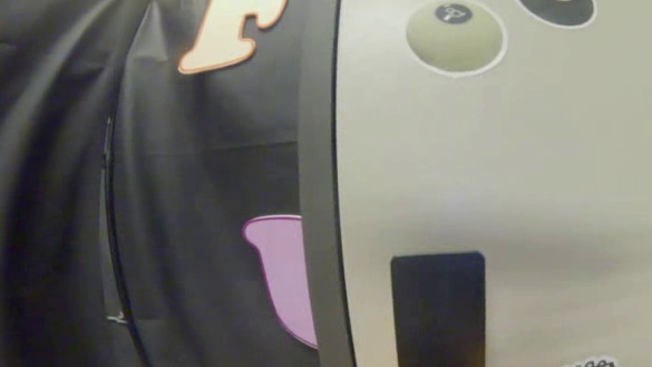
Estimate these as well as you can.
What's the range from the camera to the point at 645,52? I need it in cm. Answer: Its depth is about 11.8 cm.
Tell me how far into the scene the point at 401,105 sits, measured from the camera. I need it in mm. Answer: Depth: 143 mm.
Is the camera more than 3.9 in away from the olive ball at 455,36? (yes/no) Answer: Yes.
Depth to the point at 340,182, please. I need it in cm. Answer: That's 14.6 cm.
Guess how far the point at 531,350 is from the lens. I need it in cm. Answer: Approximately 12.1 cm.
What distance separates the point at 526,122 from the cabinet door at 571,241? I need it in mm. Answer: The distance is about 60 mm.
